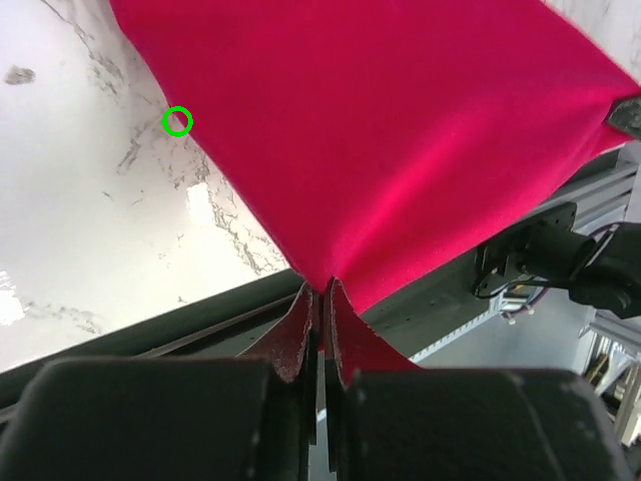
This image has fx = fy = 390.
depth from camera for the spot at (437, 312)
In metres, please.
0.411 m
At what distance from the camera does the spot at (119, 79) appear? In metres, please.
0.191 m
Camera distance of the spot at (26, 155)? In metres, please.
0.180 m
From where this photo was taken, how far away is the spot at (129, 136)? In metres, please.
0.201 m
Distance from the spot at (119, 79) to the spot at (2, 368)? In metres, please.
0.160 m
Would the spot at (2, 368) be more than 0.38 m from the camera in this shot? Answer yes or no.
No
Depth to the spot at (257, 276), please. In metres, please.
0.275 m
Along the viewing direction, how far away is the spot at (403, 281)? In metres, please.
0.173 m
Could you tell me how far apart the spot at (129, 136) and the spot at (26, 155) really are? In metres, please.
0.045 m
